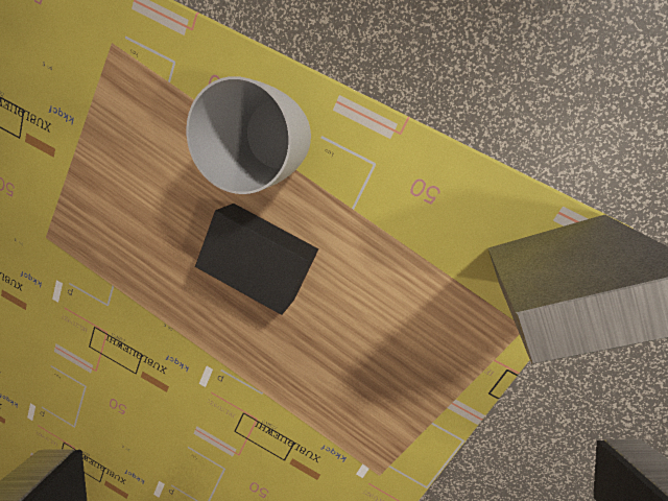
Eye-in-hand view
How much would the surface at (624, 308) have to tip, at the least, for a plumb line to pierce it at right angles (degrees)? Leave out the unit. 0
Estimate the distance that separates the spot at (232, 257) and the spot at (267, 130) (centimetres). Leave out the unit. 11.1
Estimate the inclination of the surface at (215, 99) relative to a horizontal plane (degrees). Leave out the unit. 88
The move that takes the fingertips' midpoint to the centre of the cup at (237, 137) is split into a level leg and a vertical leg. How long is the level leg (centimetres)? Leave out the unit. 12.9
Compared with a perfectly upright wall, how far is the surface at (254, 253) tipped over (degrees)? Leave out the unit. 90
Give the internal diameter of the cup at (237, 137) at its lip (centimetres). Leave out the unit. 7.2
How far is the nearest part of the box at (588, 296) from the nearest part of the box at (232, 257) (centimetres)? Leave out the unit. 14.2
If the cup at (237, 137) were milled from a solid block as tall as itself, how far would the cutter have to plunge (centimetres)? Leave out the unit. 7.5
